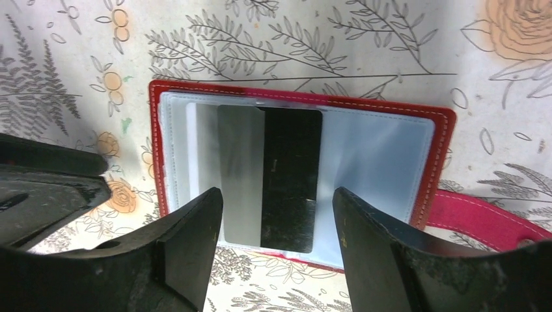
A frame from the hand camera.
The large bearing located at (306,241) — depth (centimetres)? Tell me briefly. I can't tell, because I don't see any large bearing.
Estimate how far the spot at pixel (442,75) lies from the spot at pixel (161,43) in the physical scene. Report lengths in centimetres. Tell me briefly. Just about 14.2 cm.
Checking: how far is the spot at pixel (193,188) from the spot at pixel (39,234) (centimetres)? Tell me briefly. Around 8.1 cm.
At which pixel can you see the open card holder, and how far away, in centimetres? (156,149), 17.5 cm
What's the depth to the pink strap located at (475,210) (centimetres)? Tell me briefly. Looks like 14.2 cm.
